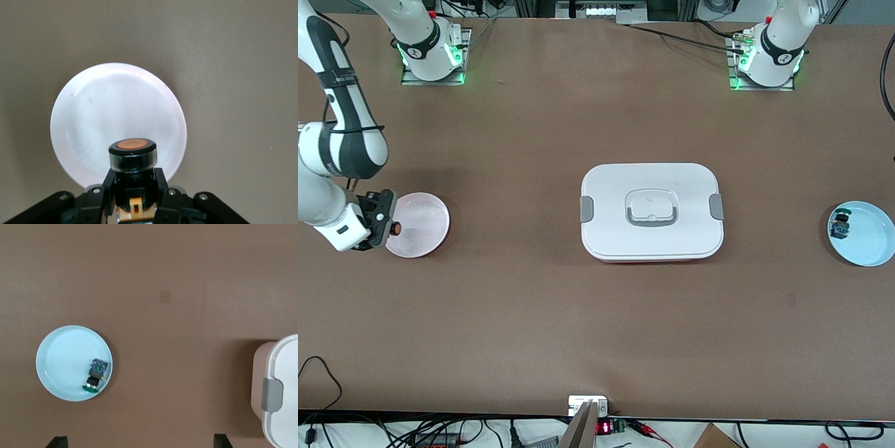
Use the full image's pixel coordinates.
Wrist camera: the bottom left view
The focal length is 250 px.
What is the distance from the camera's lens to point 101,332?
2.008 feet

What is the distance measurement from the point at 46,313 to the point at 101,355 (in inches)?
6.62

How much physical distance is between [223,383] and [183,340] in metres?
0.15

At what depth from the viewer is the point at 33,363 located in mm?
618

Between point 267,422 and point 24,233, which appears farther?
point 24,233

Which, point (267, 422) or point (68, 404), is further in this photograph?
point (68, 404)

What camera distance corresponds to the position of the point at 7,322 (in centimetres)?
61.5

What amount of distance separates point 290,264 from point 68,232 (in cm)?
54.4

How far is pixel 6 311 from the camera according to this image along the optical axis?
0.61m

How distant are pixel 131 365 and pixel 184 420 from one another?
19.6 centimetres

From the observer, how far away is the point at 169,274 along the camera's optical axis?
23.74 inches

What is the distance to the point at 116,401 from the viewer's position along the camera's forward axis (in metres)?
0.62

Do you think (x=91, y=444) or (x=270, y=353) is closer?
(x=270, y=353)

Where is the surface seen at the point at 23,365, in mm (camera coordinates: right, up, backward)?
(-313, -73, -618)

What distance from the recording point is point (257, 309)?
60.3 centimetres

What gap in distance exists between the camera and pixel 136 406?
0.62m

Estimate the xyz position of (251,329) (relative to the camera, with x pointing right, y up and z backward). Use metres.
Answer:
(0.258, 0.016, -0.605)
